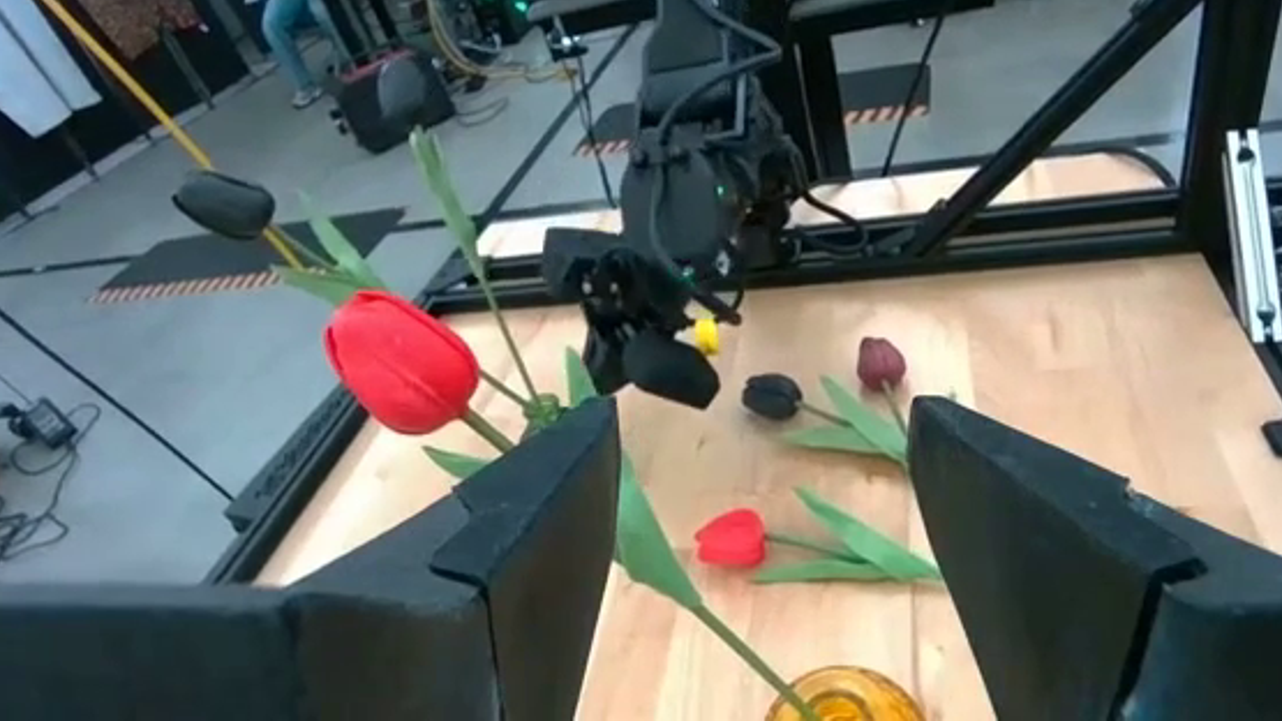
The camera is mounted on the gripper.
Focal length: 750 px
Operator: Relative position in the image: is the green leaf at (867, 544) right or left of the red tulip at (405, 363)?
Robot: right
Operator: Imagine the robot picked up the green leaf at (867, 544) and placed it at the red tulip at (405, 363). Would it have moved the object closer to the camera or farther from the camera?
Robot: closer
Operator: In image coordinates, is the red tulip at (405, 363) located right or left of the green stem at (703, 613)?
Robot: left
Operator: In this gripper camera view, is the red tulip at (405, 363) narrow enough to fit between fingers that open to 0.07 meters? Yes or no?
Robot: yes
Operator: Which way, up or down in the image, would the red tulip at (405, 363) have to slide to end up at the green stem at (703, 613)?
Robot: down
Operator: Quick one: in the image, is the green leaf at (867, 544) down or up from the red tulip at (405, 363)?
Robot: down
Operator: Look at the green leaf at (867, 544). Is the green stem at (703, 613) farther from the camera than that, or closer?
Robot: closer
